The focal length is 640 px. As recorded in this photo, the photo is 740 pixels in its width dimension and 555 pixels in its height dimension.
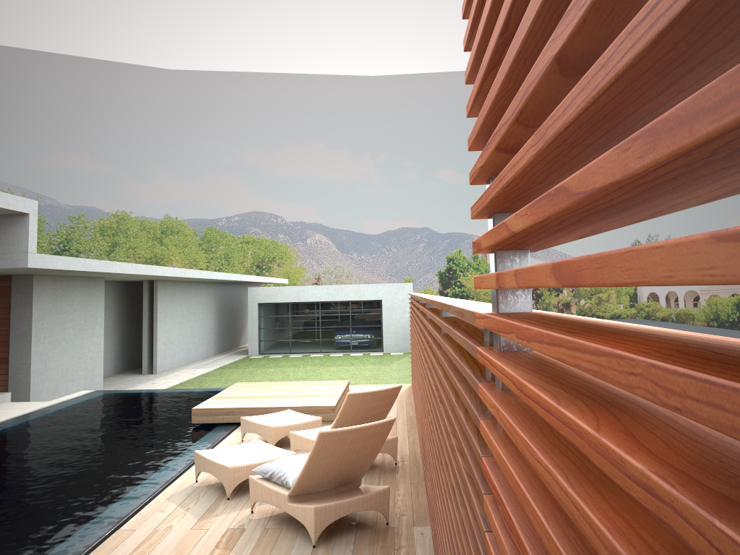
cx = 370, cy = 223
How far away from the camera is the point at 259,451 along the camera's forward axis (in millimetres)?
6239

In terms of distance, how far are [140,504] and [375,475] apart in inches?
85.1

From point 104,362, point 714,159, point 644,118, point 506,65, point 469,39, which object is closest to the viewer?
point 714,159

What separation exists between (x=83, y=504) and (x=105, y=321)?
50.9 ft

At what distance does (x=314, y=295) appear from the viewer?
26239 mm

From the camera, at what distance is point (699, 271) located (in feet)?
1.27

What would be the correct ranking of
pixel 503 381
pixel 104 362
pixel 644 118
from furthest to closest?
pixel 104 362, pixel 503 381, pixel 644 118

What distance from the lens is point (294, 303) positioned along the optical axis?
2637 cm

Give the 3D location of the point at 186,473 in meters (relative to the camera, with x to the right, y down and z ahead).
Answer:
(-1.86, 2.54, 6.50)

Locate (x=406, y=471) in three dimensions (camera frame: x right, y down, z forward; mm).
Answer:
(363, 2467, 6361)

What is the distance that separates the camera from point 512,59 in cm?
97

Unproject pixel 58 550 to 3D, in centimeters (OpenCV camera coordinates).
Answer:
(-225, 236, 463)

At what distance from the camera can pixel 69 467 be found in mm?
6880

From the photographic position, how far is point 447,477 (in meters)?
2.83

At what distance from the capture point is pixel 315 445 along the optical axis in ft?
14.9

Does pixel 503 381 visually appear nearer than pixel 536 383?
No

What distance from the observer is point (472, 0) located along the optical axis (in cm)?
152

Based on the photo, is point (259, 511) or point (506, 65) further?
point (259, 511)

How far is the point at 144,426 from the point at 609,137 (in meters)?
9.39

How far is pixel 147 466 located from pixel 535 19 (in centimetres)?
716

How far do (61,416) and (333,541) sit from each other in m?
6.98

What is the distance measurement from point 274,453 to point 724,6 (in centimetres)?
627

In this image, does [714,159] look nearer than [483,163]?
Yes
